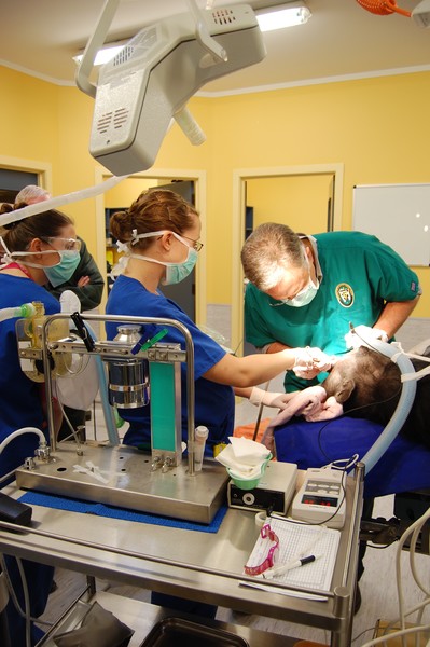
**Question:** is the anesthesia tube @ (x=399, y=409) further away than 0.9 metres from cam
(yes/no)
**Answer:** yes

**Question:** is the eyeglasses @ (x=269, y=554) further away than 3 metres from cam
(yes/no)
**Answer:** no

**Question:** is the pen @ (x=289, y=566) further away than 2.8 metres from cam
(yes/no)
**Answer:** no

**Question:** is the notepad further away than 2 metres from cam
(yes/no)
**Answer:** no

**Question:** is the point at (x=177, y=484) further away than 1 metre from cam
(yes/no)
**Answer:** yes

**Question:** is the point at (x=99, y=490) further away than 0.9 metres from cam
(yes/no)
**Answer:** yes

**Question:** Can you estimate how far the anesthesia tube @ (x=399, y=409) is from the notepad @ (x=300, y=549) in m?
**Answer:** 0.64

